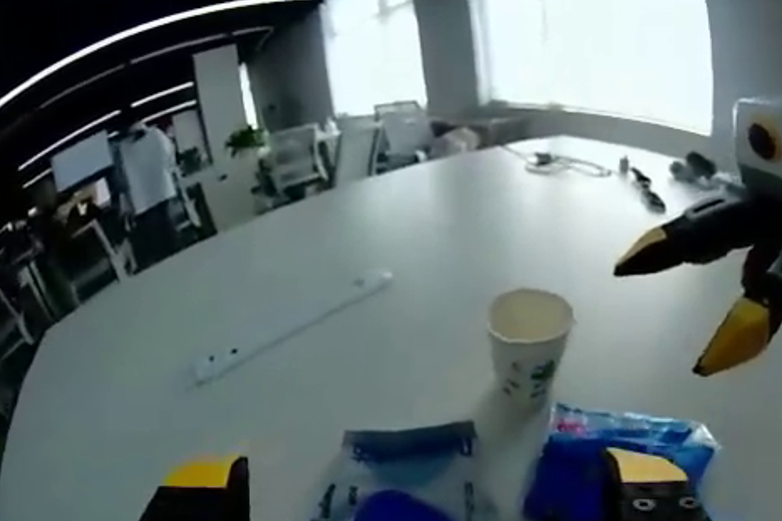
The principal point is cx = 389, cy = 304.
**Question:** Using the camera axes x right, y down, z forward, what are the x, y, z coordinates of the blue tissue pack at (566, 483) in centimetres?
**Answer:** (10.6, 11.9, 20.6)

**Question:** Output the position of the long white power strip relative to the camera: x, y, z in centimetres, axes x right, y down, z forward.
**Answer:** (-24.2, 6.8, 38.1)

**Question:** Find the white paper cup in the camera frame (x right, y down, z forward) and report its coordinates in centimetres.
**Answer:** (10.0, 0.9, 29.0)

